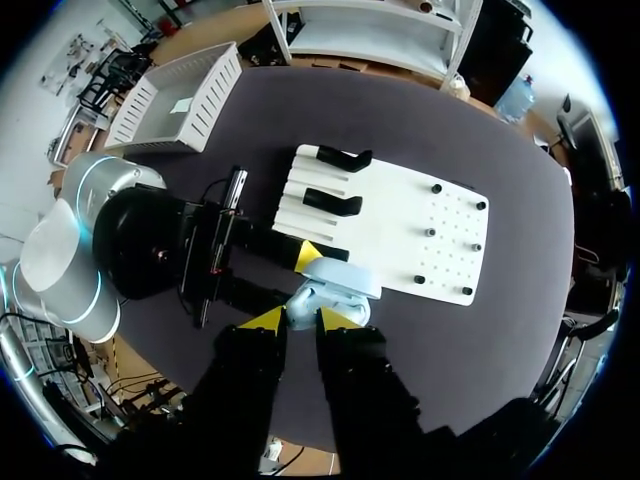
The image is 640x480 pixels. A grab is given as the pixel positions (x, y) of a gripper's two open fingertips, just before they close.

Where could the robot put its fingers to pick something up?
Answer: [[328, 222], [336, 189]]

